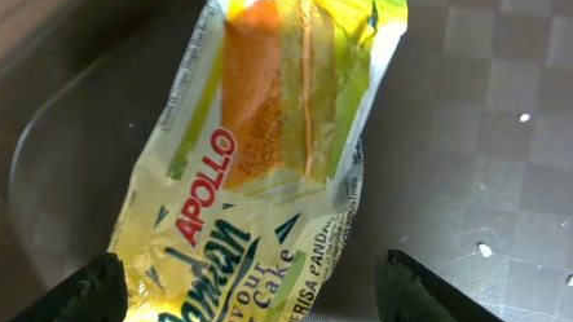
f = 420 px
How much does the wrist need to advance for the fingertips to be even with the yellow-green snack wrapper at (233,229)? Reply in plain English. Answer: That'd be 1.8 centimeters.
